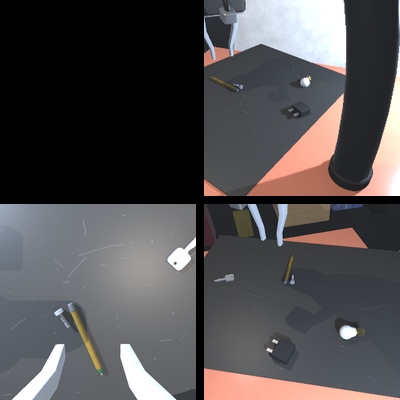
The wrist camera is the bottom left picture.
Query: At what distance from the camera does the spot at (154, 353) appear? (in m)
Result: Approx. 0.249 m
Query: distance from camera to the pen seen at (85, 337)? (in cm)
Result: Approx. 23.5 cm
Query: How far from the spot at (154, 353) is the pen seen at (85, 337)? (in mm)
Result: Approx. 102 mm
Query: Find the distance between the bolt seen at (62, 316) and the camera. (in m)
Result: Approx. 0.228 m
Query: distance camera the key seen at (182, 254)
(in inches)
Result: Approx. 8.4 in
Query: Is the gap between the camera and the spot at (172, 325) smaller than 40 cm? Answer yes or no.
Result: Yes
